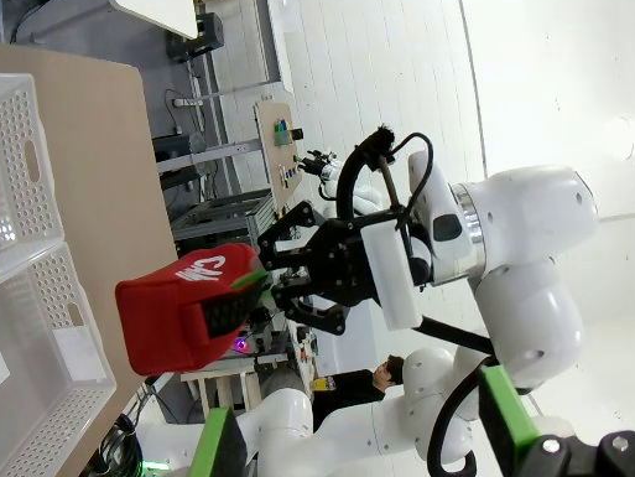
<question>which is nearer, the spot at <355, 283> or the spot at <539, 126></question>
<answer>The spot at <355, 283> sits closer.</answer>
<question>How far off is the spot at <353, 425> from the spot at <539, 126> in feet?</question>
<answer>Around 12.8 feet.</answer>
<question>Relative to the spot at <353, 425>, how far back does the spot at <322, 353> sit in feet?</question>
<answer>The spot at <322, 353> is 5.8 feet farther back.</answer>
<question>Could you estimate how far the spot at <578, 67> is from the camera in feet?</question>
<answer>11.6 feet or so.</answer>
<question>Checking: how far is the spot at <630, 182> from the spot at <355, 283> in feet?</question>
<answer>I'd say 15.0 feet.</answer>
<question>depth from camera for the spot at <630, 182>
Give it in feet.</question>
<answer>Close to 12.2 feet.</answer>
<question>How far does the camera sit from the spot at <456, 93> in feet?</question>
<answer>12.7 feet or so.</answer>
